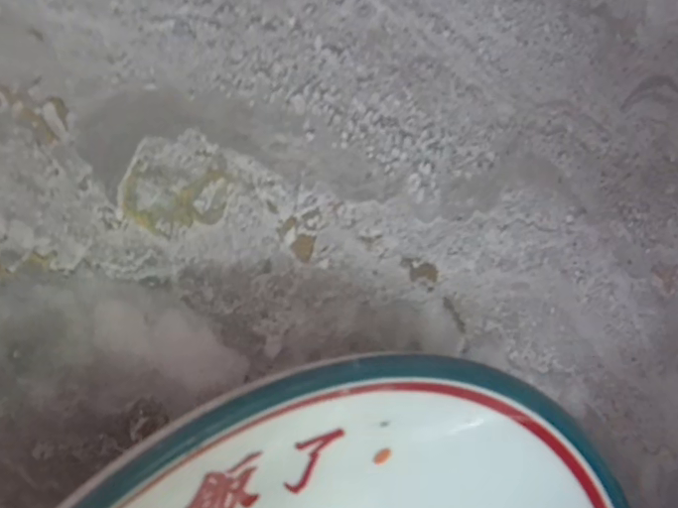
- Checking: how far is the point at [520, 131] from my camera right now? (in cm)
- About 17.9 centimeters.
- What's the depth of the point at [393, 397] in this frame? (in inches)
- About 4.9 inches.
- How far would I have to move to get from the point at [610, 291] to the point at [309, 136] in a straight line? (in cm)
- About 10.8 centimeters.
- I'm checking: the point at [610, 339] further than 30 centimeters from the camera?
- No.
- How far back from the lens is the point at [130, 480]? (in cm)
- About 8.6 centimeters.
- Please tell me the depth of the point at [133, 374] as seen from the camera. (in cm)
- About 11.1 centimeters.
